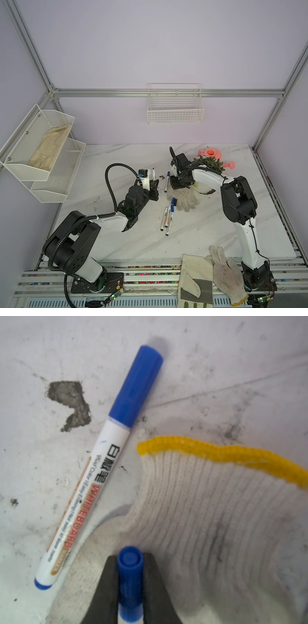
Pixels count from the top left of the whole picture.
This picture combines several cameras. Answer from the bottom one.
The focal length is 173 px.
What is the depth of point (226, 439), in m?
0.085
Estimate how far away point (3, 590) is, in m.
0.126
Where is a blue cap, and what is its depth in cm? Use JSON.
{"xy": [129, 572], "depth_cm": 7.7}
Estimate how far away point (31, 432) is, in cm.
10.8
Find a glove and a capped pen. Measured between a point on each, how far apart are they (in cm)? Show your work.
Glove: at (218, 503), depth: about 7.9 cm
Capped pen: at (98, 468), depth: about 8.8 cm
Gap across the image: about 5.9 cm
Depth gap = 8.8 - 7.9 = 0.9 cm
Total distance = sqrt(gap across the image^2 + depth gap^2) = sqrt(5.9^2 + 0.9^2) = 6.0 cm
